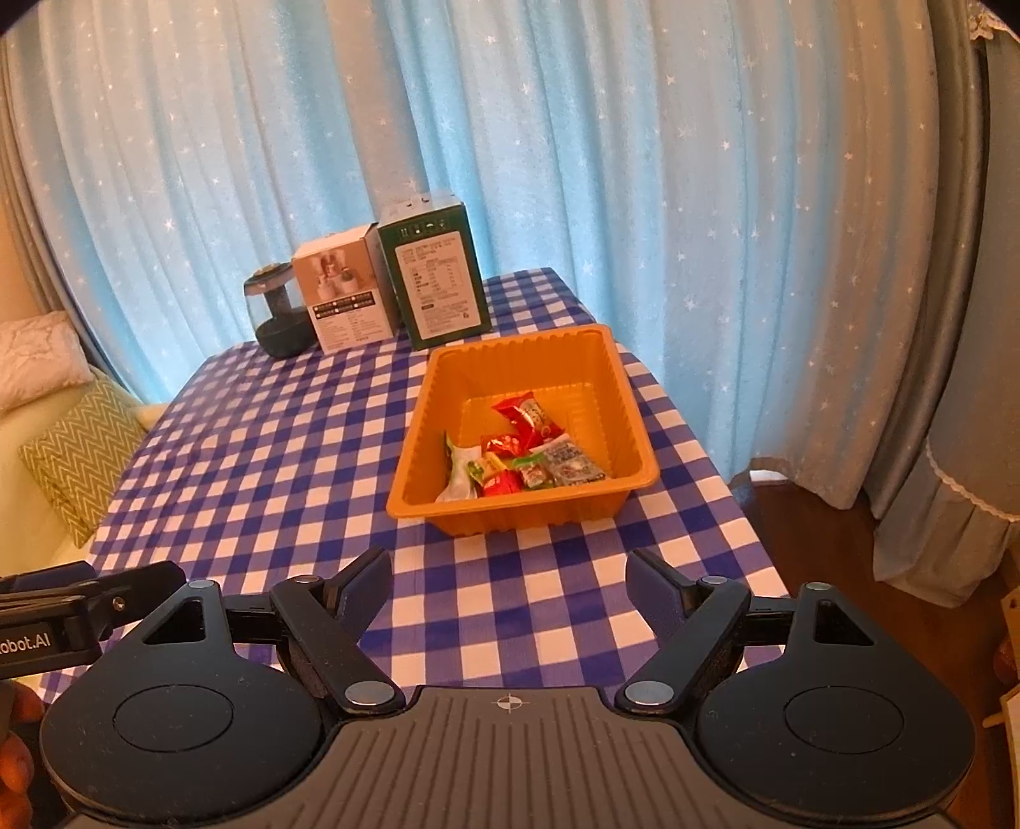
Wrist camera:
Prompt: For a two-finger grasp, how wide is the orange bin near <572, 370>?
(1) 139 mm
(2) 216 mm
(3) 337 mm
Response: 2

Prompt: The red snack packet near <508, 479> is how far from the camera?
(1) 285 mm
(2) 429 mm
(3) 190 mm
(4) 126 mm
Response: 2

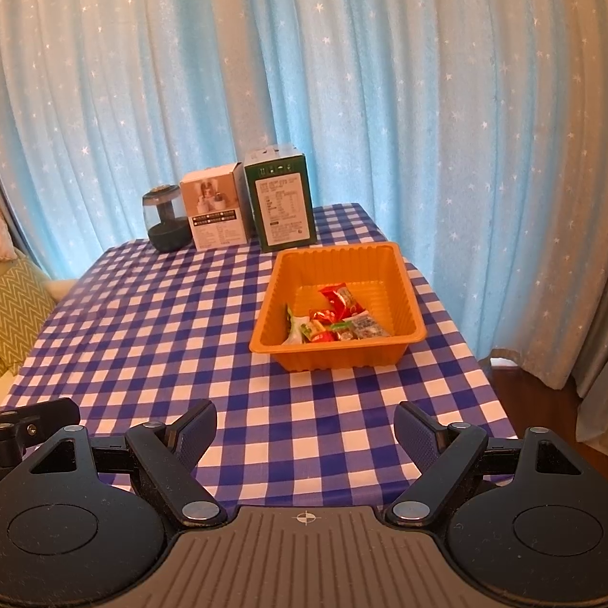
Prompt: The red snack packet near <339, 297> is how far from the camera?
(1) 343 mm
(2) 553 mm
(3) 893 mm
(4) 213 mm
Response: 2

